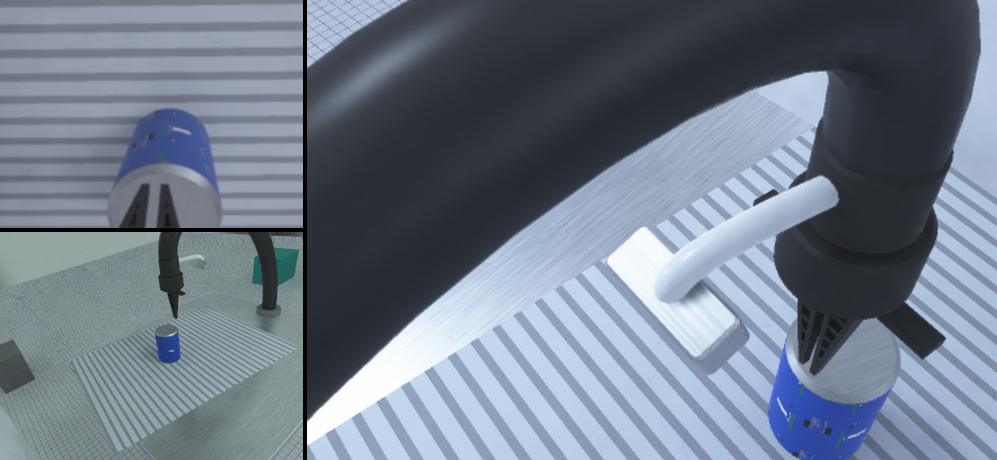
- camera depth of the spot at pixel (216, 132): 287 mm
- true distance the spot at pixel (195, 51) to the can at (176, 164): 118 mm
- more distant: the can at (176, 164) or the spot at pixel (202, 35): The spot at pixel (202, 35)
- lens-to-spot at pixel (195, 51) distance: 263 mm
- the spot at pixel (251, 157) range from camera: 292 mm
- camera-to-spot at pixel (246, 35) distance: 254 mm
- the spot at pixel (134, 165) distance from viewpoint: 194 mm
